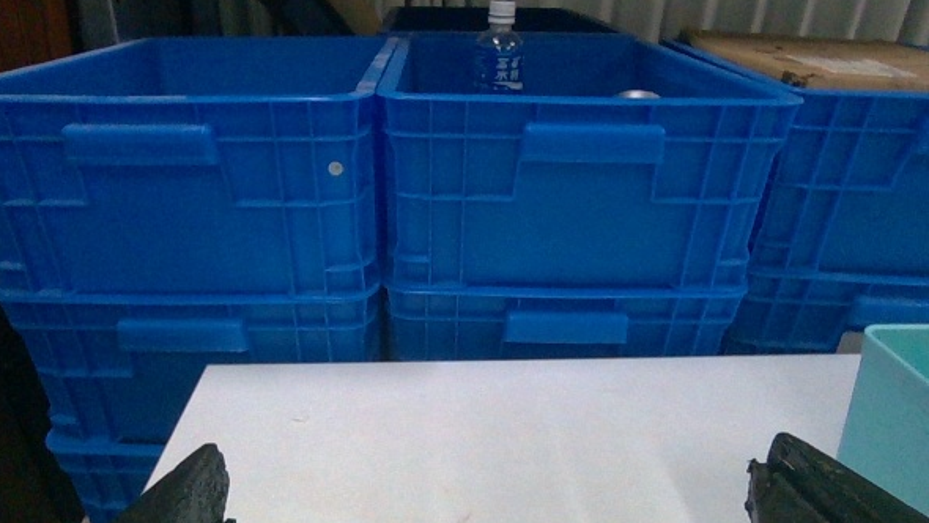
Is the blue box at pixel <178, 164> less than 10 in away from the gripper tips or not? True or false? false
